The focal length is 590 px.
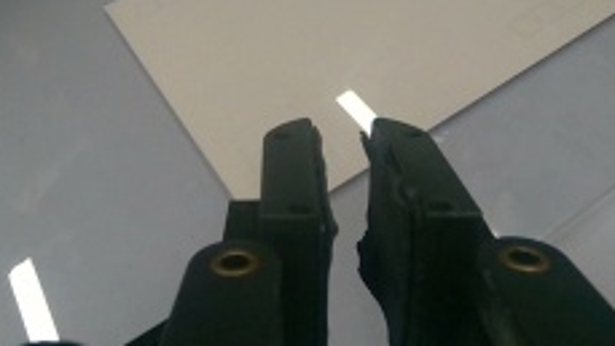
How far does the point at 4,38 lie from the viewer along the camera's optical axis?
0.769 feet

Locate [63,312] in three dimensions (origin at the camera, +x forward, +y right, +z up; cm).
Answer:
(16.6, -6.9, -3.9)

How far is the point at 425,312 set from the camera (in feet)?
0.255

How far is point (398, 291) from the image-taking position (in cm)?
8.0

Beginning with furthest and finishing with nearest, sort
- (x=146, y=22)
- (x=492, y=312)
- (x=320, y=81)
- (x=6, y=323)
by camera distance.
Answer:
(x=146, y=22) > (x=320, y=81) > (x=6, y=323) > (x=492, y=312)

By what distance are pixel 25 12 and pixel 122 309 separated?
0.151 metres

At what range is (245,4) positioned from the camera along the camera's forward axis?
0.231 metres

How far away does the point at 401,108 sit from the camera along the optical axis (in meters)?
0.193

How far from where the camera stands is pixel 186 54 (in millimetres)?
217

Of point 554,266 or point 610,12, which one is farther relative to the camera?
point 610,12

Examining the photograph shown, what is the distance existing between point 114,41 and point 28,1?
0.182ft

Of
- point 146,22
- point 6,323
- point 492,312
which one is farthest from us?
point 146,22

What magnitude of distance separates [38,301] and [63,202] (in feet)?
0.109

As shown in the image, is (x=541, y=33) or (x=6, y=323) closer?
(x=6, y=323)

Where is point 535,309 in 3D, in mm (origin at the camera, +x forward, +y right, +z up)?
(61, 23, -14)

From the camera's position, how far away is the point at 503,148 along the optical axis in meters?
0.180

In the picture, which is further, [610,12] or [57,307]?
[610,12]

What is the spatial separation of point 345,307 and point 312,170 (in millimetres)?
77

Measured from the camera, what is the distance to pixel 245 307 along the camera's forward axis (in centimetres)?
6.2

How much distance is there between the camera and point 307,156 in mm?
92

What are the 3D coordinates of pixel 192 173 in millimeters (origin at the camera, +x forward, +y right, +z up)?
(189, -37, 0)

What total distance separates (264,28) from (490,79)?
8.6 centimetres
